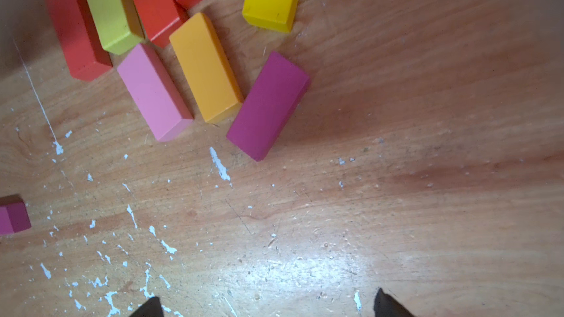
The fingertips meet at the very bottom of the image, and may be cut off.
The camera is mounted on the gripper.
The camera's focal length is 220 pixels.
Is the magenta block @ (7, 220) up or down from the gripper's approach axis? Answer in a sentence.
To aim directly at the magenta block @ (7, 220), the end effector must shift, in its own frame, down.
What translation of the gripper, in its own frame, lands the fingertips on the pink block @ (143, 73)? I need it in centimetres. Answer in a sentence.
Measured from the fingertips in the tool frame, the pink block @ (143, 73) lies 9.5 cm to the left, 8.2 cm up and 11.8 cm forward.
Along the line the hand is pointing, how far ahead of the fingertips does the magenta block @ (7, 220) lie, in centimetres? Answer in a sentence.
Moving straight along its axis, the tool tip reaches the level of the magenta block @ (7, 220) after 13.0 cm.
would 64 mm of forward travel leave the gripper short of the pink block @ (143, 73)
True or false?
True.
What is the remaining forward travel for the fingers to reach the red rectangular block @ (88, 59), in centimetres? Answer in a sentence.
In the pointing direction, the distance still to close between the jaws and the red rectangular block @ (88, 59) is 13.5 cm.
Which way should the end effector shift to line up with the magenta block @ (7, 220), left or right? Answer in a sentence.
To bring the tool in line with the magenta block @ (7, 220), nudge it left.
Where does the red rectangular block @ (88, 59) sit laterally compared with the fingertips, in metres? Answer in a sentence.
Lining my fingers up with the red rectangular block @ (88, 59) takes a sideways move of 0.146 m to the left.
